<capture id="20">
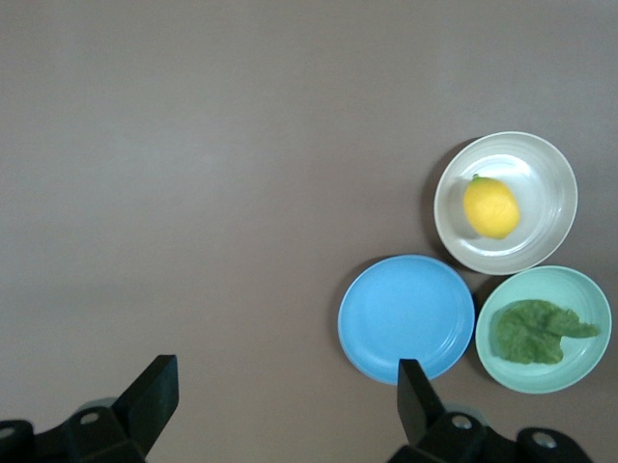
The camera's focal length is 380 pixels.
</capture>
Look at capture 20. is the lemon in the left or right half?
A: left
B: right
B: right

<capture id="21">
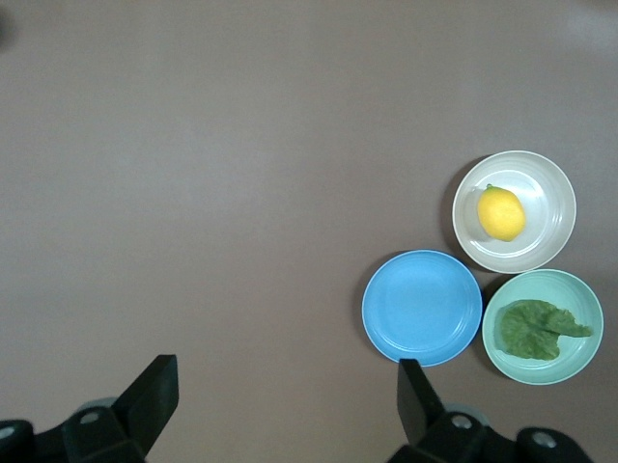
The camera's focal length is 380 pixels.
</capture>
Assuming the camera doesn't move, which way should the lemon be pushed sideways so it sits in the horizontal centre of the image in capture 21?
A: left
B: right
A: left

